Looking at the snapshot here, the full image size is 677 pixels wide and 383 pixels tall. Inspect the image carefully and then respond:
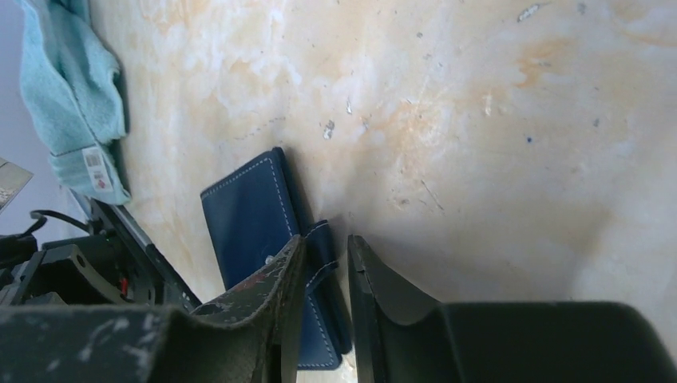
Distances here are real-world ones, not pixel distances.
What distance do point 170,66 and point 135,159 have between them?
11.7 cm

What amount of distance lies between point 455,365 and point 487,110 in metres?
0.094

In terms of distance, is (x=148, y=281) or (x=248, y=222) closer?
(x=248, y=222)

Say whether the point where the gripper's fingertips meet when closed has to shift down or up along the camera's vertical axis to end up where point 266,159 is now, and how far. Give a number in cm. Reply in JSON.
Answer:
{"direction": "up", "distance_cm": 3.7}

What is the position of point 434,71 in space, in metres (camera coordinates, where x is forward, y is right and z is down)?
(0.120, 0.033, -0.043)

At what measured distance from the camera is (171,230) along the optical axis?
28.9 centimetres

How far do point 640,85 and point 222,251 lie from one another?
0.191m

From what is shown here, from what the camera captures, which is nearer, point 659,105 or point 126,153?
point 659,105

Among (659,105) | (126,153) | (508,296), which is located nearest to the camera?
(659,105)

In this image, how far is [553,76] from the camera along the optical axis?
0.097m

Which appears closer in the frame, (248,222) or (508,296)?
(508,296)

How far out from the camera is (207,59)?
0.221 meters

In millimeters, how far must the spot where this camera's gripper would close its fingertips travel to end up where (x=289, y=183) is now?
36

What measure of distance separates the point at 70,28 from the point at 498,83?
1.419 ft

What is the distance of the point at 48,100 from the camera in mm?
345

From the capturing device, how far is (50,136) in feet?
1.184

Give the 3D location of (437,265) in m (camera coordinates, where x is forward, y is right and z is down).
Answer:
(0.128, 0.036, 0.026)

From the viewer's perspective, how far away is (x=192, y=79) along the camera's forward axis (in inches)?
9.30

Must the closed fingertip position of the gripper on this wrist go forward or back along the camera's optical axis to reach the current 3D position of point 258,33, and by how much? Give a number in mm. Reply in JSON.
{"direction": "forward", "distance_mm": 34}

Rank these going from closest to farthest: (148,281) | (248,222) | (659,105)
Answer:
1. (659,105)
2. (248,222)
3. (148,281)

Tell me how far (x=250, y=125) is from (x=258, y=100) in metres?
0.016

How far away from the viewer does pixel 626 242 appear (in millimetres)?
90

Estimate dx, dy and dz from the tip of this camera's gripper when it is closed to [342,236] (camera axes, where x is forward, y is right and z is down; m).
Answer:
(0.009, 0.005, -0.001)

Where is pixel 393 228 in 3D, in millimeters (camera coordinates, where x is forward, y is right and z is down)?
(139, 22, 14)

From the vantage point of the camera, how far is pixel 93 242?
34.8 centimetres

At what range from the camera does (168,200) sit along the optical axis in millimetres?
287

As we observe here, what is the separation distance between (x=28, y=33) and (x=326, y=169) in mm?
364
